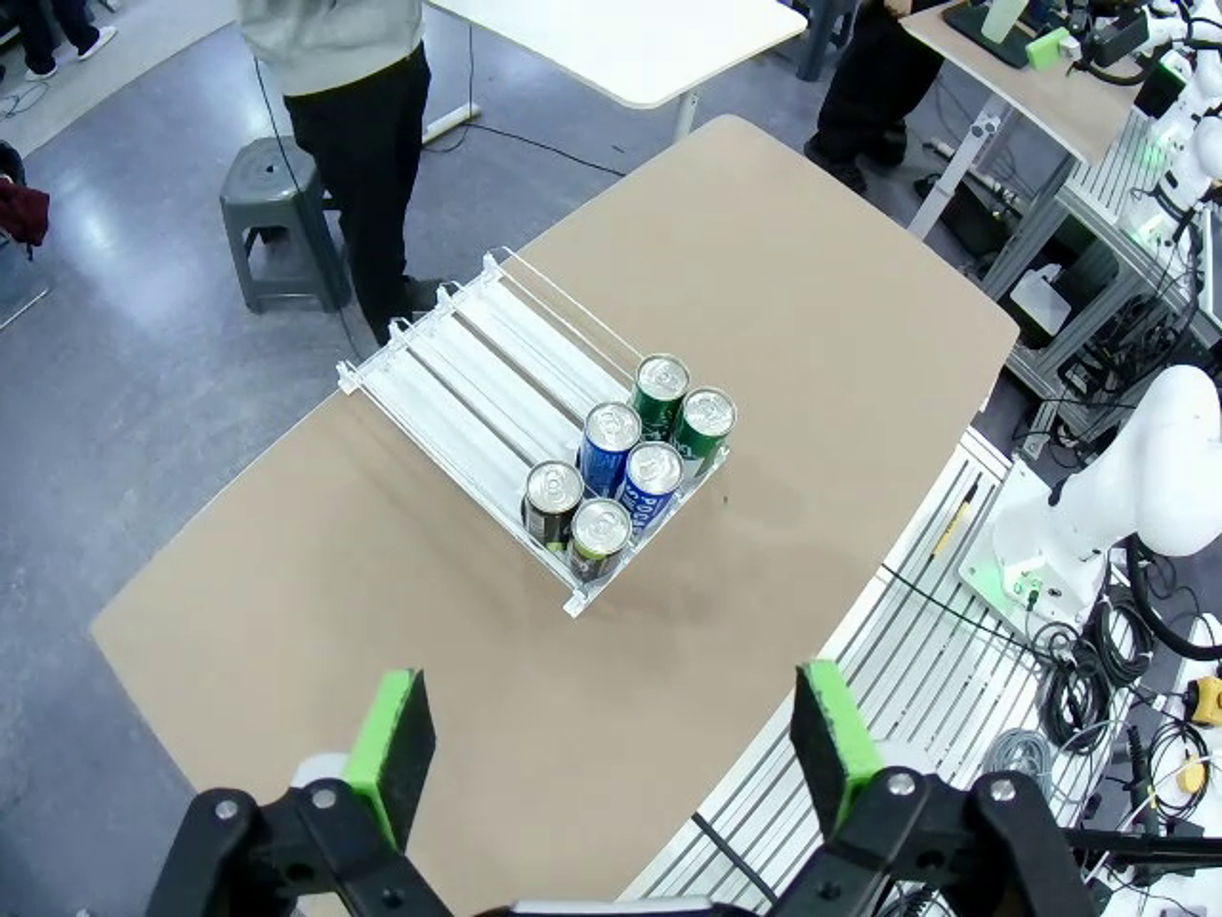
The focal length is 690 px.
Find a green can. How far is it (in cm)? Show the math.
Position in the image: (659, 383)
Edges: (632, 389), (677, 405)
Size in the image = sqrt((677 - 632)**2 + (405 - 389)**2) = 48 px
Physical size ~ 4.5 cm
Depth = focal length * physical size / size in the image = 690 * 4.5 / 48 = 64.7 cm
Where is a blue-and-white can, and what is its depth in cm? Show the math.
Position in the image: (655, 467)
Edges: (625, 484), (674, 492)
Size in the image = sqrt((674 - 625)**2 + (492 - 484)**2) = 50 px
Physical size ~ 4.4 cm
Depth = focal length * physical size / size in the image = 690 * 4.4 / 50 = 60.7 cm
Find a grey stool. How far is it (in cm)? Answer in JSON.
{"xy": [260, 195], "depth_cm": 145.8}
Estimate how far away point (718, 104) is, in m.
2.41
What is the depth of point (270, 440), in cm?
164.8
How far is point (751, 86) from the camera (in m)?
2.48
